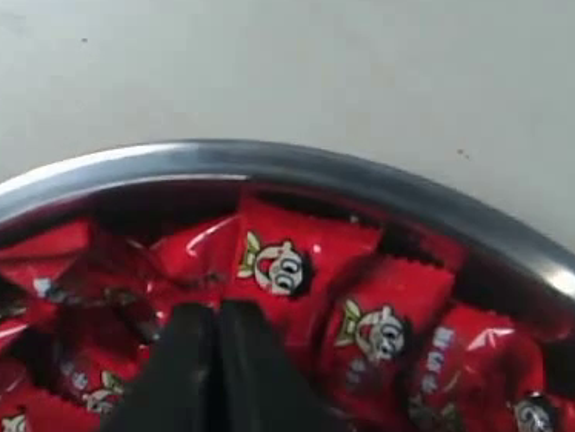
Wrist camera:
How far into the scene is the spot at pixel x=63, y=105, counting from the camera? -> Its depth is about 7.4 in.
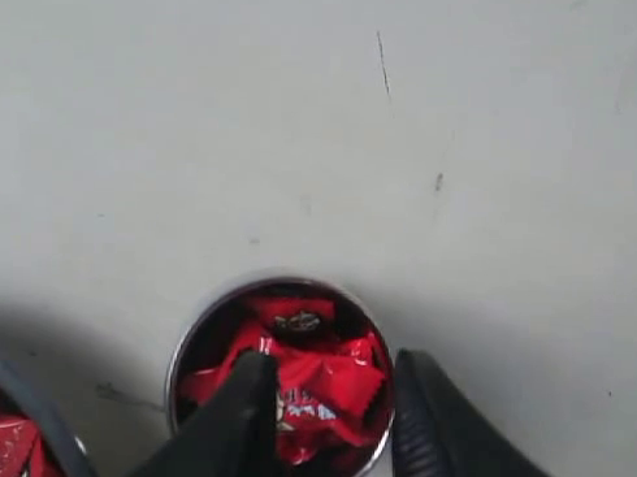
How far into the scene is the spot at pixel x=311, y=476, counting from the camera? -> Its depth is about 7.5 in.
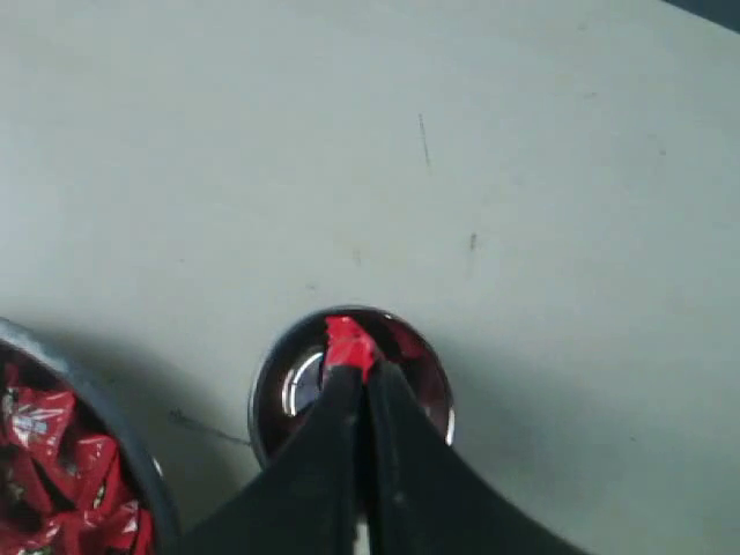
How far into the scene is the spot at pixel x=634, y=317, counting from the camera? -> Its depth is about 11.1 in.
